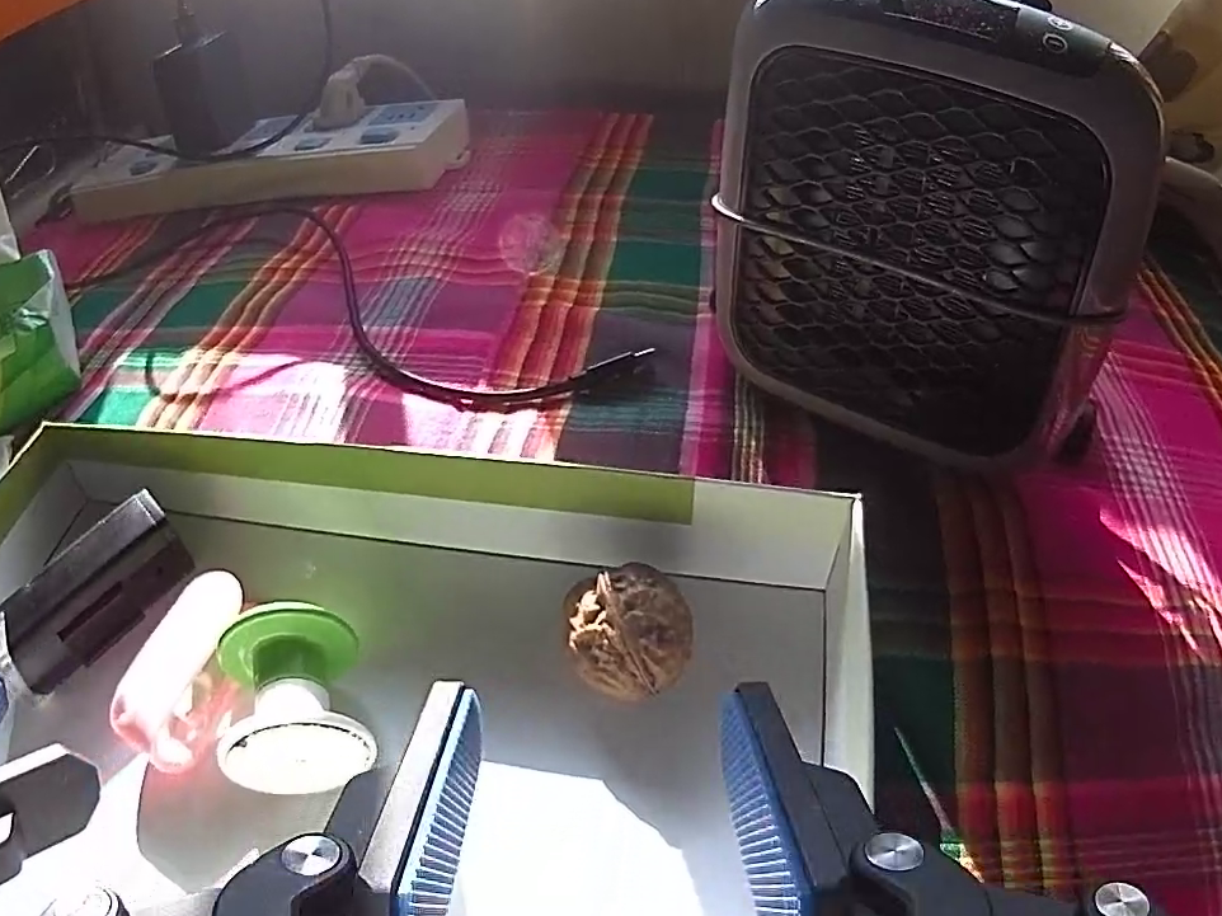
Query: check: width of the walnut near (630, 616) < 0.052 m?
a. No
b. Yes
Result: b. Yes
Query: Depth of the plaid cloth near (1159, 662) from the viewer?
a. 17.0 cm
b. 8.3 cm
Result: a. 17.0 cm
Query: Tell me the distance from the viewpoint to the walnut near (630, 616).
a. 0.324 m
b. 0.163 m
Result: b. 0.163 m
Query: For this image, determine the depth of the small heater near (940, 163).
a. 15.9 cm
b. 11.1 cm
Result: a. 15.9 cm
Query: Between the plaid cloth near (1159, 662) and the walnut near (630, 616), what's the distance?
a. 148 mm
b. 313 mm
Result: a. 148 mm
